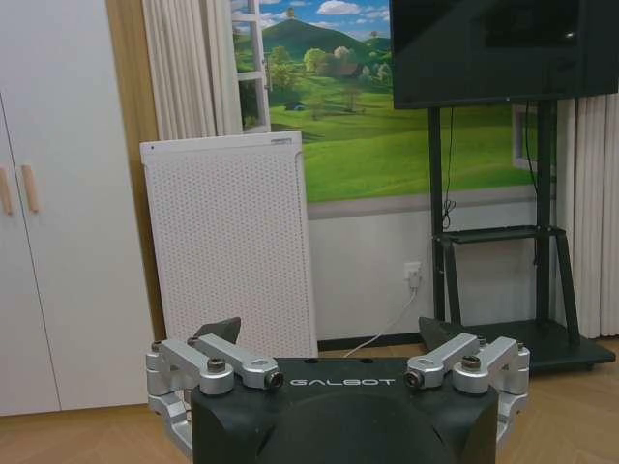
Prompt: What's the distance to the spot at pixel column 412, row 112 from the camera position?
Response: 178.0 centimetres.

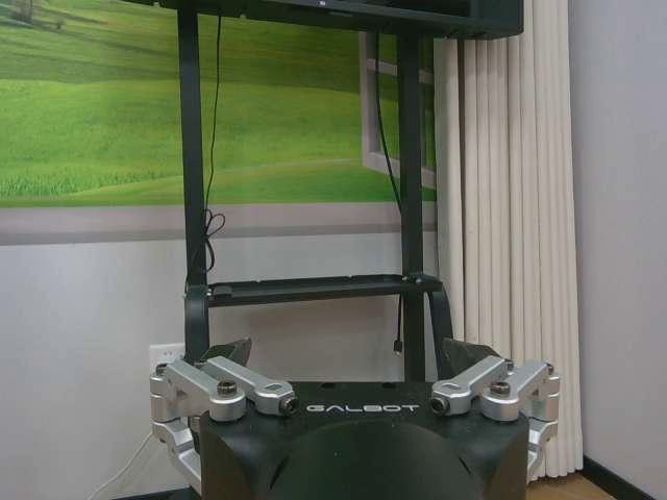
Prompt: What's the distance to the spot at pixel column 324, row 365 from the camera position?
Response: 109.4 centimetres.

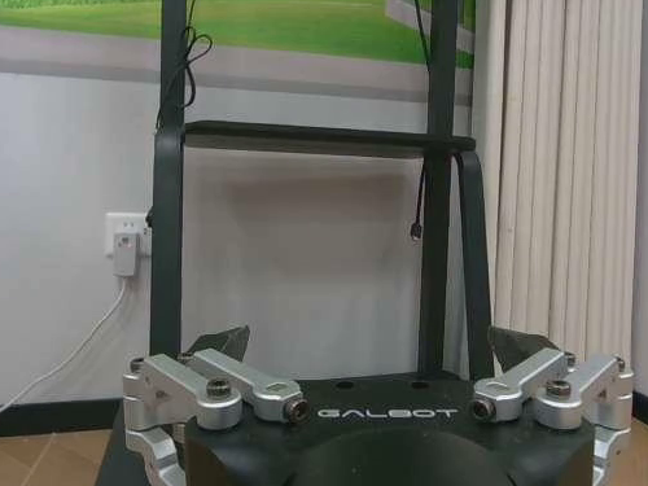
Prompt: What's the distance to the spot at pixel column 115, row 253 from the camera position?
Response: 98.0 centimetres.

